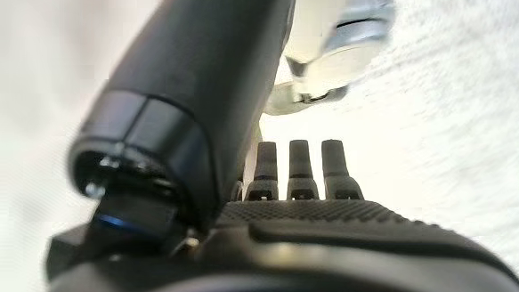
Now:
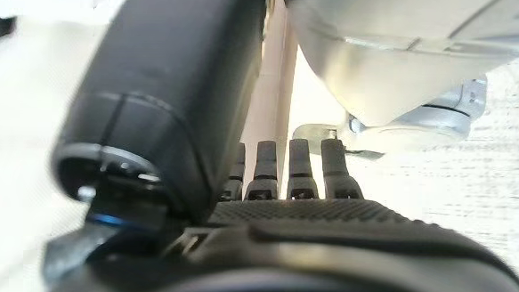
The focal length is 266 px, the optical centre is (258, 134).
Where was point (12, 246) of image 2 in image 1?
out of view
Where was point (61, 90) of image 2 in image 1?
[13, 122]
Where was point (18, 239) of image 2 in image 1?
[26, 288]
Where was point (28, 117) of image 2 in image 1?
out of view
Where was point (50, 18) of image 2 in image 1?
out of view
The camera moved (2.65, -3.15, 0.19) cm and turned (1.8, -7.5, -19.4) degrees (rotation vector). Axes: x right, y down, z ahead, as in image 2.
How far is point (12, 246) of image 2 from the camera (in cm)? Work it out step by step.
In image 1: out of view, so can't triangulate
Depth by eye ≈ 29.3 cm
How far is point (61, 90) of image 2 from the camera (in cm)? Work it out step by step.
In image 1: (13, 122)
Lens distortion: small
Corrected for the turn = (13, 122) rotated by (-1.8, 7.5, 19.4) degrees = (85, 64)
Parallax in y = 64 - 90 = -26 px
Pixels from centre = 64 - 134 = -70 px
Depth = (focal length × move down - pixels from centre × move ahead) / parallax = (266 × (-3.15) - (-70) × 0.19) / (-26) = (-837.9 - (-13.3)) / (-26) = -824.6 / (-26) = 31.7 cm
